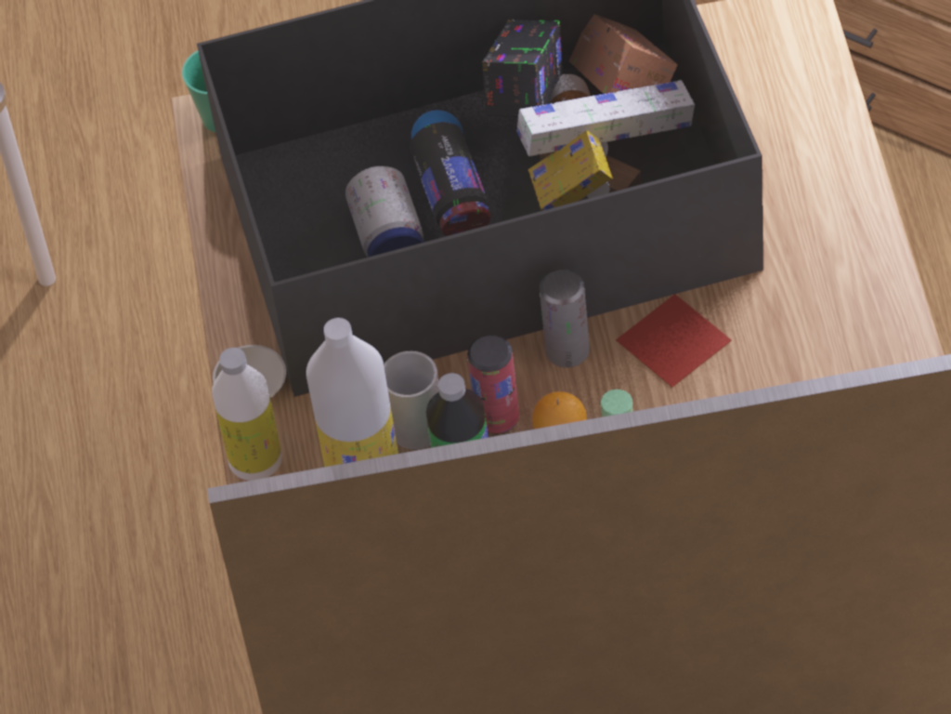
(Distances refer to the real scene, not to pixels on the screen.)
How far is it from the point at [332, 295] over to the point at [470, 443]? Round it.
=> ~0.3 meters
Give me the direct distance from the point at [662, 354] to the bottle located at [246, 417]. Round it.
=> ~0.5 meters
depth of the bottle located at [246, 417]
Round it.
=> ~3.9 meters
Say how far the point at [407, 240] is from the point at [487, 370]. Round it.
=> ~0.3 meters
Along the viewing direction, how far away is the can located at [565, 318]? Round it.
=> ~4.0 meters
How far off is the jar located at [383, 211] from whoever took this picture? Round it.
=> ~4.1 meters
depth of the point at [166, 140]
Round it.
=> ~5.6 meters
